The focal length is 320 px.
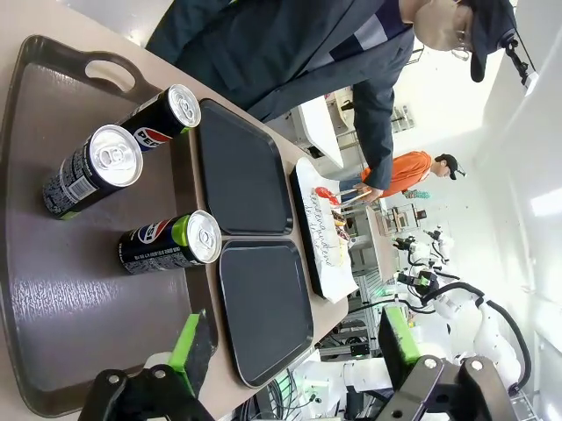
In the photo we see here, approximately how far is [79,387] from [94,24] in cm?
47.1

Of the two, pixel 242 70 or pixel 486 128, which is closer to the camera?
pixel 242 70

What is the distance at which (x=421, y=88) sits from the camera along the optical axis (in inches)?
143.86

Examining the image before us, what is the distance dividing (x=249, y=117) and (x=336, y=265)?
494 millimetres

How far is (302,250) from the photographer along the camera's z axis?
82.9cm

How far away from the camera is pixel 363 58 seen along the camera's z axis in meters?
0.673

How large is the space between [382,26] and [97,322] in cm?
75.9

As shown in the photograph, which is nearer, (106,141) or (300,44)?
(106,141)

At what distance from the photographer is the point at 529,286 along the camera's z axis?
319.3cm

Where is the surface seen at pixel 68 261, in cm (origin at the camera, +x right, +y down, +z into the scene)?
(-21.6, 4.8, 27.1)

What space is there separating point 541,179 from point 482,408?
13.386 feet

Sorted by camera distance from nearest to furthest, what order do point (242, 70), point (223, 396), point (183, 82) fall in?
1. point (223, 396)
2. point (183, 82)
3. point (242, 70)

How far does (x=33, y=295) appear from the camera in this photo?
8.90 inches

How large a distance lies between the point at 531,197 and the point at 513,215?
0.441m

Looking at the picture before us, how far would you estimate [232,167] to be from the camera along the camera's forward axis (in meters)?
0.605

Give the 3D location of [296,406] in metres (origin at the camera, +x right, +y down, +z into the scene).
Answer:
(0.048, 0.590, 0.856)

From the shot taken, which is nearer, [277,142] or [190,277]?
[190,277]

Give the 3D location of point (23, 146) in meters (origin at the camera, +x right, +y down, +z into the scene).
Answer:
(-0.262, -0.070, 0.242)

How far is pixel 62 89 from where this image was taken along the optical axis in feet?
0.967

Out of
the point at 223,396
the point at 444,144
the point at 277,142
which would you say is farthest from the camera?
the point at 444,144

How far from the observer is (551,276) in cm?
278.1

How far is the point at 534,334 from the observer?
3.100 meters

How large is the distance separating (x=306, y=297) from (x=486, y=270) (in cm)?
416.2
